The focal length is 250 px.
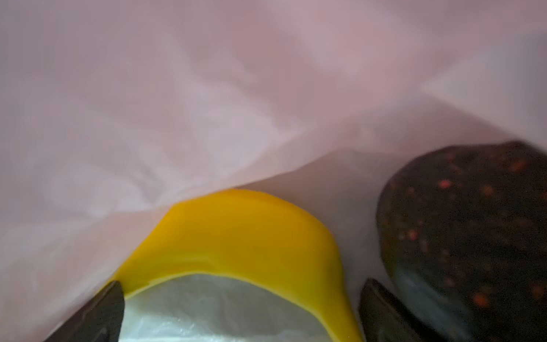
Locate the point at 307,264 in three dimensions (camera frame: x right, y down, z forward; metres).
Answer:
(0.011, 0.031, 0.093)

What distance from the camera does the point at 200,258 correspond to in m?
0.090

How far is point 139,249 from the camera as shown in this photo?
0.323ft

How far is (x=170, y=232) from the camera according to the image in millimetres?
98

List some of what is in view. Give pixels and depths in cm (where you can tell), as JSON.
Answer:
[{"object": "dark fruit", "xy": [487, 245]}, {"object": "yellow banana", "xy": [235, 231], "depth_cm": 9.5}]

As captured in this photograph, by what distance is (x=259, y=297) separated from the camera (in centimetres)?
11.1

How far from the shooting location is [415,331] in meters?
0.077

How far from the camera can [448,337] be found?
7.5 cm

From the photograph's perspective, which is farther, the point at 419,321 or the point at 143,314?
the point at 143,314

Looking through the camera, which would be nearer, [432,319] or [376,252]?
[432,319]

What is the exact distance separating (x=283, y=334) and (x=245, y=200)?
5.5 centimetres

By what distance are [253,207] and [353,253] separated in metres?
0.044

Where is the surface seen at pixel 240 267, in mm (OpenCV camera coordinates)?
(-12, 31, 89)

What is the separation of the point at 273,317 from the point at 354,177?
65mm

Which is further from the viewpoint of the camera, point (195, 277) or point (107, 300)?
point (195, 277)

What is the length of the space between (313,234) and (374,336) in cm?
3.7

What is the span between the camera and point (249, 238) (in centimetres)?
9.4

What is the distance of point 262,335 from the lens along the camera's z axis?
0.110 m
